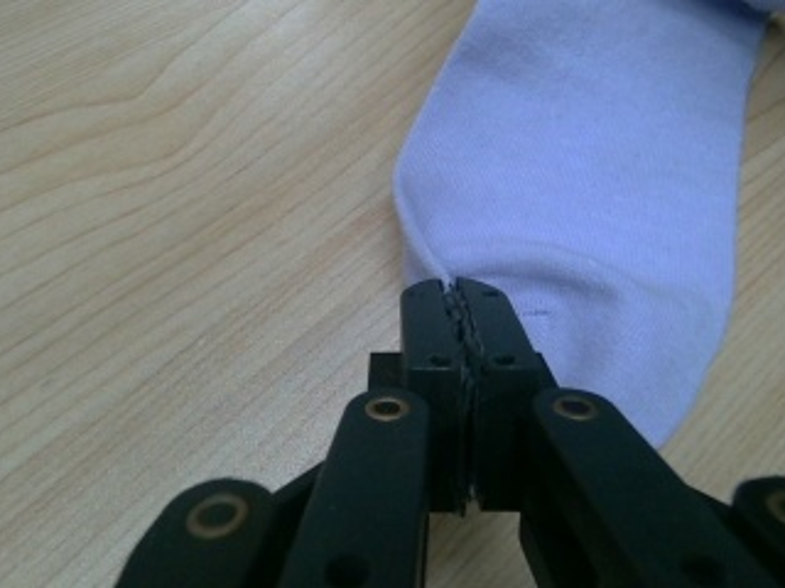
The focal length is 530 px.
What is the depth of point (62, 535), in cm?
9.9
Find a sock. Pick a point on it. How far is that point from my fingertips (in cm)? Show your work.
Where the fingertips would meet: at (440, 303), depth ≈ 11.2 cm
Sock: at (567, 187), depth ≈ 12.0 cm
Ahead = object depth − fingertip depth = 12.0 − 11.2 = 0.8 cm
Right of the fingertips ≈ 3.0 cm
Down from the fingertips ≈ -2.6 cm
Straight-line distance = √(ahead² + right² + down²) = √(0.8² + 3.0² + (-2.6)²) = 4.0 cm
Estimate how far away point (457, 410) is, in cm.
7.6
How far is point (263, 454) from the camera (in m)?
0.11
